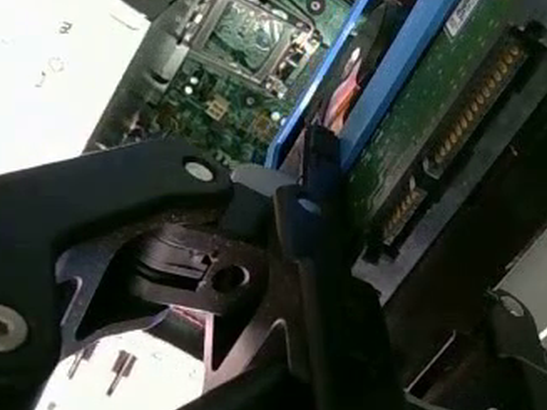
What's the range from the camera to the spot at column 214, row 151?

46.3 cm

How far is the spot at column 221, row 337 from where the picture was taken?

11.1 cm

Could you tell me how far apart the spot at column 362, row 258 and the spot at column 531, row 148 really are?

3.8 cm

Looking at this photo, would you say the spot at column 362, row 258 is nearer to the camera than the spot at column 531, row 148?

no

